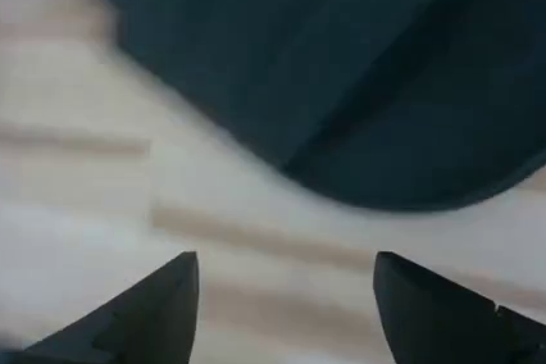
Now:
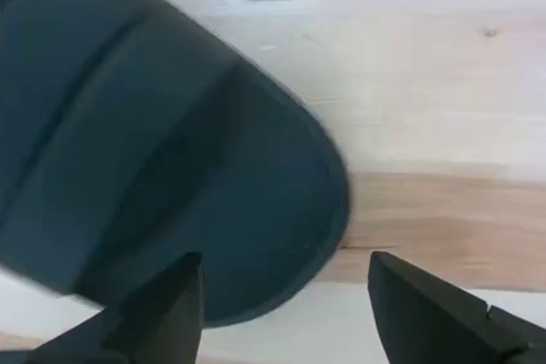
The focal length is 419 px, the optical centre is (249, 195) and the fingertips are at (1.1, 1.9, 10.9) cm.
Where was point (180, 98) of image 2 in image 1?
out of view
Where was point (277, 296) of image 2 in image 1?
[473, 194]
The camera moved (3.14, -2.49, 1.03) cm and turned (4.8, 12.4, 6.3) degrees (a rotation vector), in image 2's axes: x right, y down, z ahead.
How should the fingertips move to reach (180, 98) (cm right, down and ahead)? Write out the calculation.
Match in image 1: out of view, so can't triangulate
Depth ≈ 10.6 cm
Right of the camera = (x - centre x) × depth / focal length = (180 - 249) × 10.6 / 419 = -1.7 cm
Down from the camera = (y - centre y) × depth / focal length = (98 - 195) × 10.6 / 419 = -2.5 cm
From the fingertips = (right, down, depth) - fingertips = (-1.7, -2.5, 10.6) - (1.1, 1.9, 10.9) = (-2.8, -4.4, -0.3) cm
Is that point where the fingertips would close? no
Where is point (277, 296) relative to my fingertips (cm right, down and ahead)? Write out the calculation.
Match in image 1: (473, 194)
Lens distortion: small
Without the rotation = (473, 194) rotated by (-4.8, -12.4, -6.3) degrees = (368, 210)
Parallax in x = 368 - 277 = 91 px
Pixels from centre = 368 - 249 = 119 px
Depth = (focal length × move right - pixels from centre × move ahead) / parallax = (419 × 3.14 - 119 × 1.03) / 91 = (1315.66 - 122.57) / 91 = 1193.09 / 91 = 13.1 cm
Right of the camera = (x - centre x) × depth / focal length = (277 - 249) × 13.1 / 419 = 0.9 cm
Down from the camera = (y - centre y) × depth / focal length = (296 - 195) × 13.1 / 419 = 3.2 cm
From the fingertips = (right, down, depth) - fingertips = (0.9, 3.2, 13.1) - (1.1, 1.9, 10.9) = (-0.2, 1.3, 2.2) cm
Is that point where the fingertips would close? no
